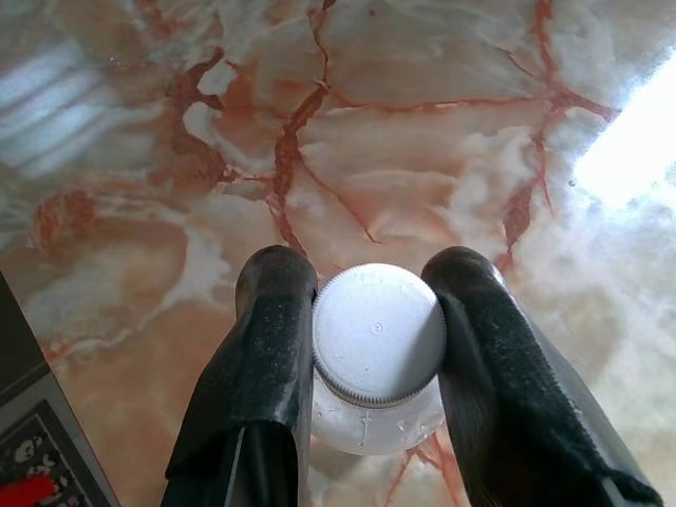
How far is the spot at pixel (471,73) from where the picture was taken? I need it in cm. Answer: Approximately 28.0 cm
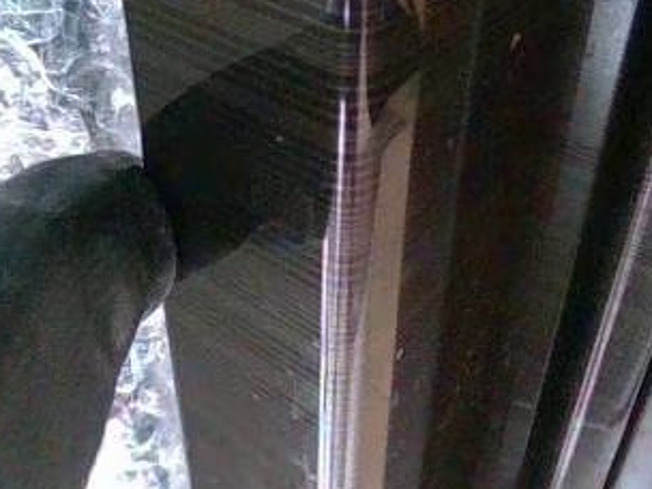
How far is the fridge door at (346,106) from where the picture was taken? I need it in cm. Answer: Approximately 7.6 cm
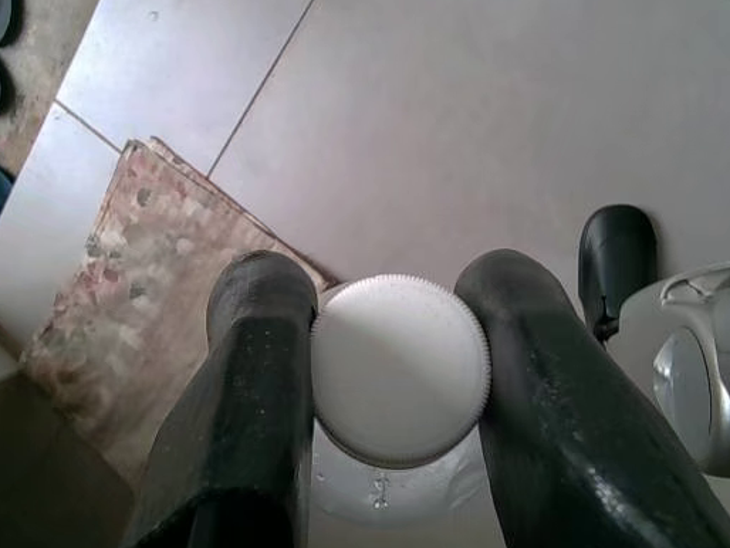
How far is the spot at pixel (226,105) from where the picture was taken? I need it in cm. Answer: Approximately 67.2 cm
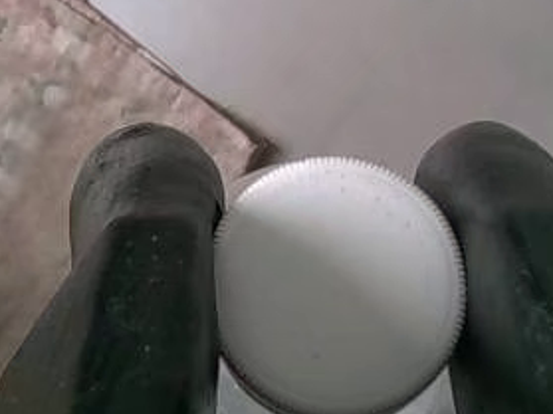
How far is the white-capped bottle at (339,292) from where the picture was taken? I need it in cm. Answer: Approximately 8.0 cm
